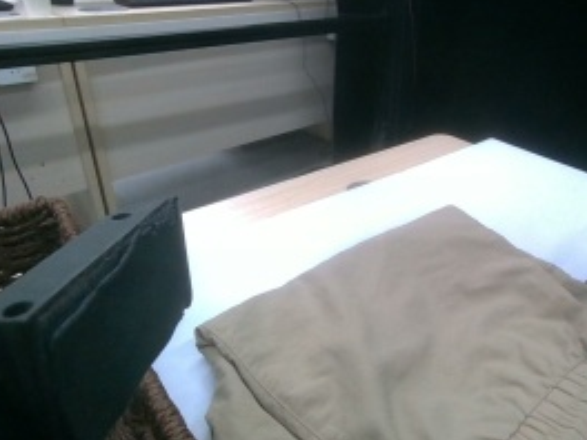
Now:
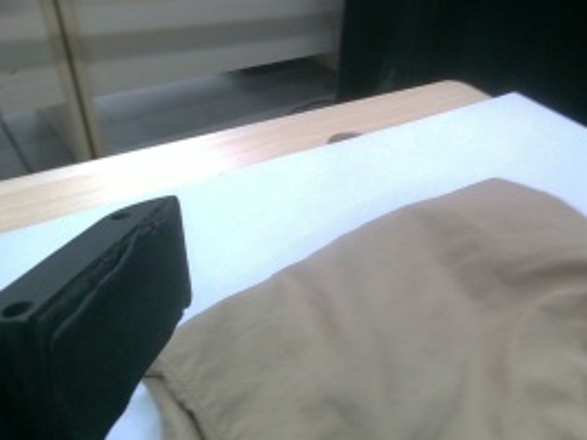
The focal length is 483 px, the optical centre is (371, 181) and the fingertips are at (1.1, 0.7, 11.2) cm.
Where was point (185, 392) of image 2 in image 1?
[227, 348]
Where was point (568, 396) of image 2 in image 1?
[504, 356]
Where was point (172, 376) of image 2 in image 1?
[218, 339]
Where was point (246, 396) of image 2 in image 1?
[269, 353]
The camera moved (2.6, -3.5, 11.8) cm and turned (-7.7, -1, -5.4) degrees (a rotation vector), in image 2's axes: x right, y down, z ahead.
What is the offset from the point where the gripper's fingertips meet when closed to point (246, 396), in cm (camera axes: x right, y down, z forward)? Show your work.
Same point in image 1: (269, 353)
Lens distortion: small
Without the rotation = (269, 353) rotated by (7.7, 1, 5.4) degrees = (269, 273)
Shift in y = 273 - 396 = -123 px
Pixels from centre = 273 - 181 = 92 px
Depth = (focal length * move down - pixels from centre * move ahead) / shift = (483 * (-3.5) - 92 * 11.8) / (-123) = (-1690.5 - 1085.6) / (-123) = -2776.1 / (-123) = 22.6 cm
Right of the camera = (x - centre x) * depth / focal length = (246 - 371) * 22.6 / 483 = -5.8 cm
Down from the camera = (y - centre y) * depth / focal length = (396 - 181) * 22.6 / 483 = 10.1 cm
Offset = (right, down, depth) - fingertips = (-5.8, 10.1, 22.6) - (1.1, 0.7, 11.2) = (-6.9, 9.4, 11.4) cm
Would closing now pinch that exact spot? no
